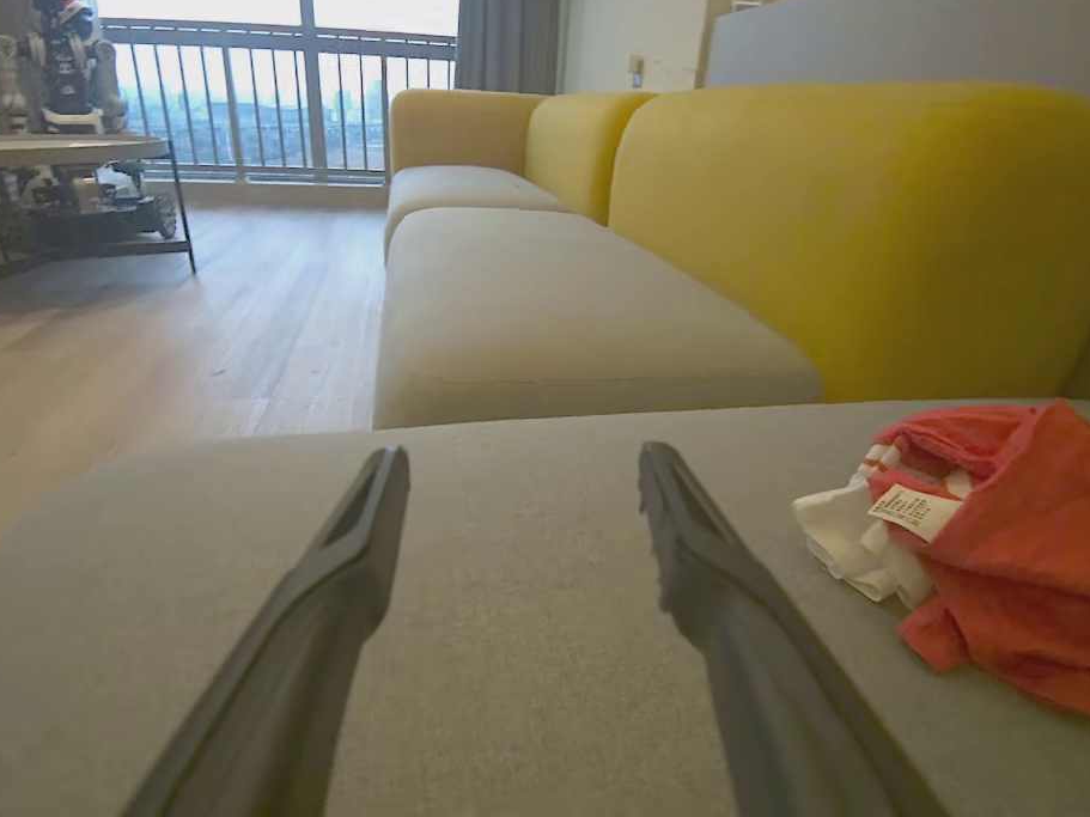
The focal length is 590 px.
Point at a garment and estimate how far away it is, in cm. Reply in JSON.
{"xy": [1046, 554], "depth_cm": 25.0}
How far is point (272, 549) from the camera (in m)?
0.33
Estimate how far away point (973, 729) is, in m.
0.25
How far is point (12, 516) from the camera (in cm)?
91.1
